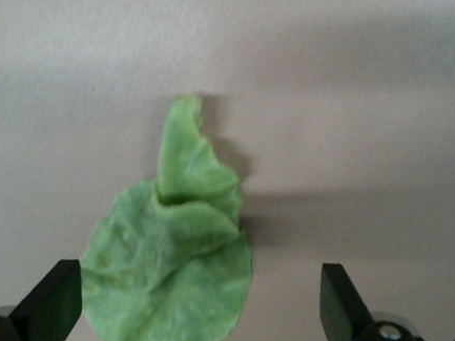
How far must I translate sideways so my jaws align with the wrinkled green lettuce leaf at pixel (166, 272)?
left by 0.8 in
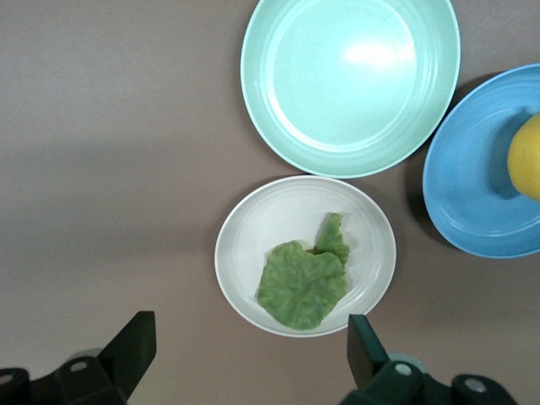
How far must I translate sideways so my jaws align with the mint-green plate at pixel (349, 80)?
right by 3.3 in
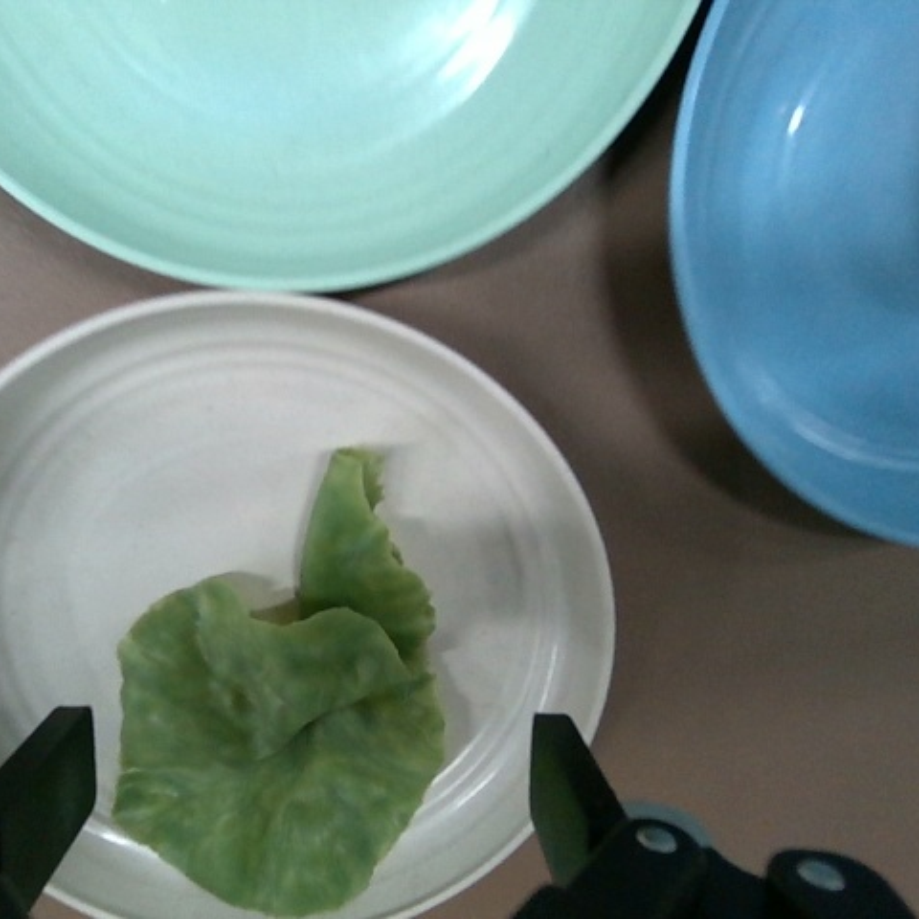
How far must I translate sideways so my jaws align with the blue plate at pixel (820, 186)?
right by 5.2 in
